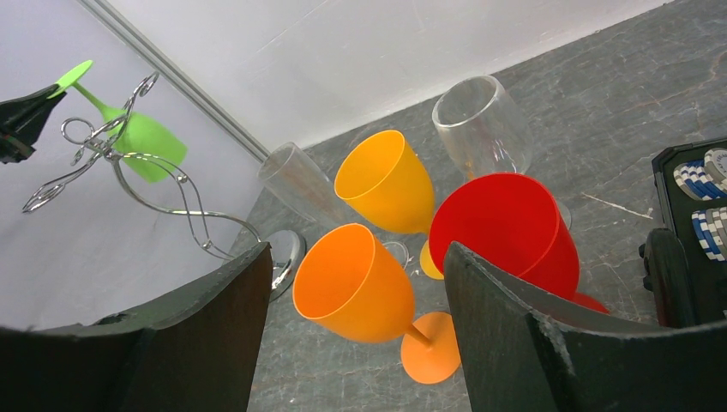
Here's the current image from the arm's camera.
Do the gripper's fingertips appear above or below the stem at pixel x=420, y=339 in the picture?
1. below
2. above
2. above
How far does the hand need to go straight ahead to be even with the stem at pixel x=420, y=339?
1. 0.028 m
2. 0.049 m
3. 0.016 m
2. 0.049 m
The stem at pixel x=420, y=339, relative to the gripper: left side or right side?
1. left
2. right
2. right
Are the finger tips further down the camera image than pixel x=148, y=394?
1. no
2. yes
1. no
